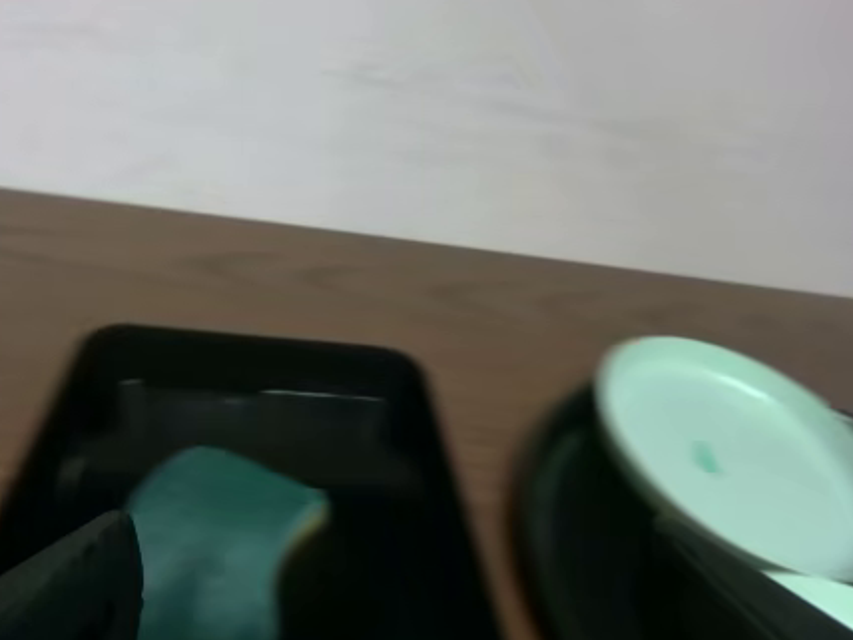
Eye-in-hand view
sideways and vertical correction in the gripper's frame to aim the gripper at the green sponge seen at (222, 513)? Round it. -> left: 7 cm, then down: 11 cm
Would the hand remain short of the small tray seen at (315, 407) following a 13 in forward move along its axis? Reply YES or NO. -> NO
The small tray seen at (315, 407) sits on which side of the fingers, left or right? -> left
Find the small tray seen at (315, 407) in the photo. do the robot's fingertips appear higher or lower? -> lower
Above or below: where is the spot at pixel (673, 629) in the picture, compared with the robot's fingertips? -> below
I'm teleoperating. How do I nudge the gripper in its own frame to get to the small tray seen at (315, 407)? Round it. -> left: 4 cm, then down: 13 cm, then forward: 24 cm
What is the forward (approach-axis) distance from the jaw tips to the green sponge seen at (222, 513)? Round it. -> 13 cm
